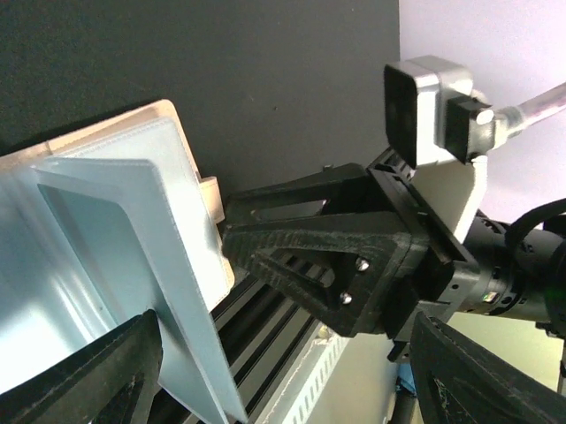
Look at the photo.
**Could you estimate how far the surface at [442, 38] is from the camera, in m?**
It's roughly 0.564 m from the lens.

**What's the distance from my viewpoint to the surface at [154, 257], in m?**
0.086 m, roughly.

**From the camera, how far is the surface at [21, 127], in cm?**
It's roughly 10.6 cm from the lens.

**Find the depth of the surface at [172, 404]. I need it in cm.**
I'd estimate 17.4 cm.

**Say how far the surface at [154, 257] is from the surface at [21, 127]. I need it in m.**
Straight line: 0.065 m.

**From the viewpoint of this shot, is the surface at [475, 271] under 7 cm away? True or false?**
false

